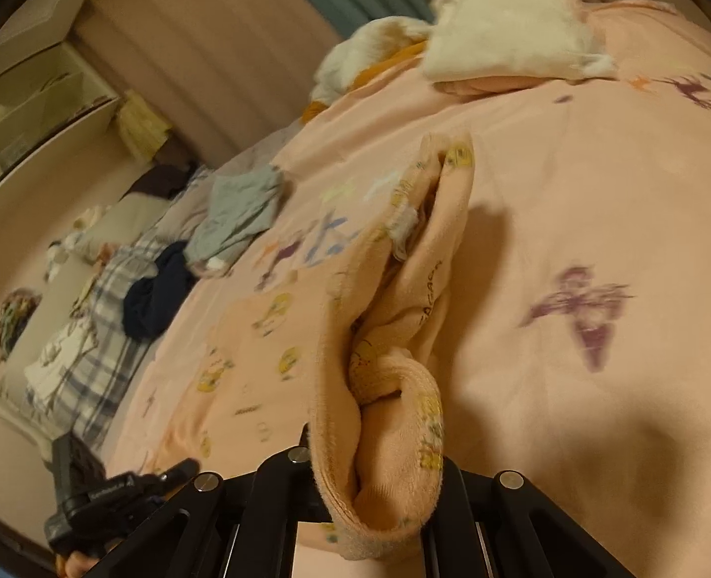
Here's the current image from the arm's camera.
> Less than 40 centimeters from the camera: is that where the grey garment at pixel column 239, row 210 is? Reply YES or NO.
NO
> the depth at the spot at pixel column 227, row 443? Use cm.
About 20.2 centimeters
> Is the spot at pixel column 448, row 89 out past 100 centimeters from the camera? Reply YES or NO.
NO
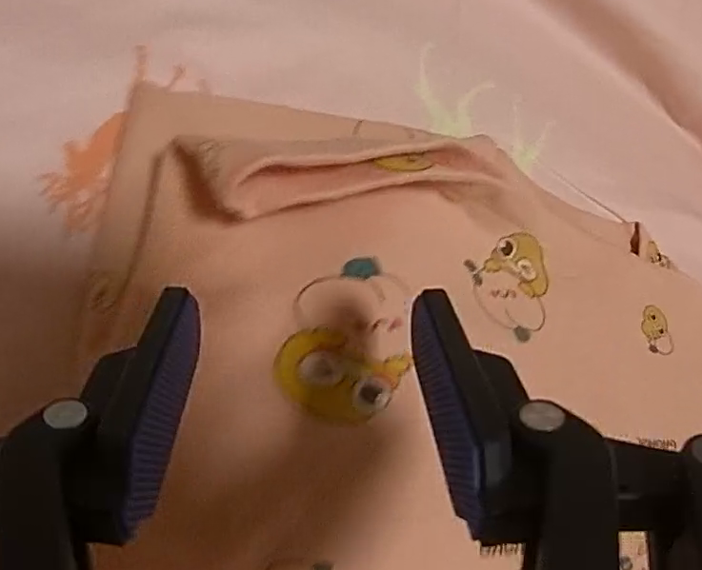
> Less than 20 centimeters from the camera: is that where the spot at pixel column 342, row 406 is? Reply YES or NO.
YES
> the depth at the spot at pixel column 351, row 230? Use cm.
About 17.3 centimeters
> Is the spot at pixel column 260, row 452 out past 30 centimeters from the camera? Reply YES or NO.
NO
